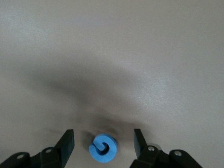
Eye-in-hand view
Operator: Distance between end-effector fingertips and the blue letter at pixel [103, 148]?
Robot: 1.6 cm
